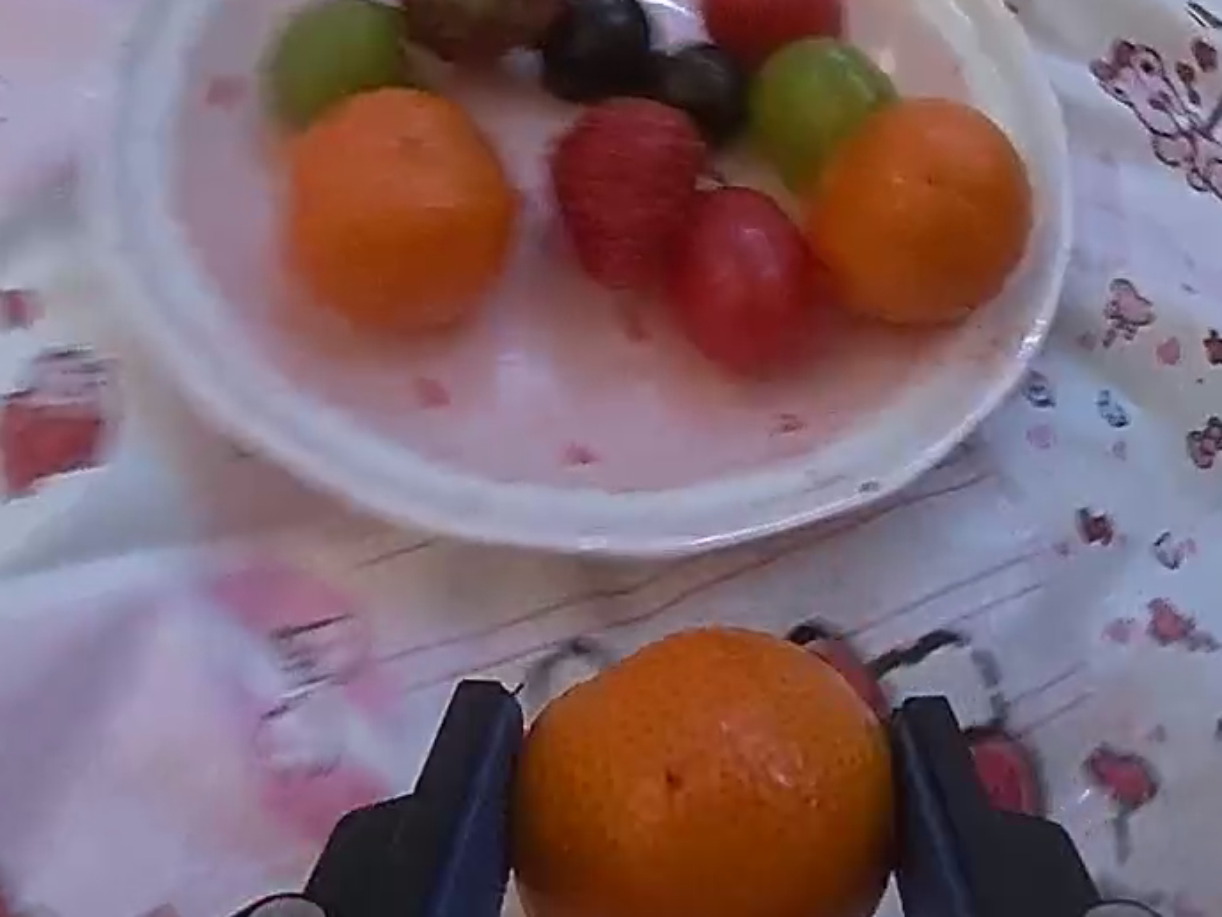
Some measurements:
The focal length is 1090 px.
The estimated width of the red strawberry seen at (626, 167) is 2.7 centimetres.
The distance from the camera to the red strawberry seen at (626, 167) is 19.4 centimetres.
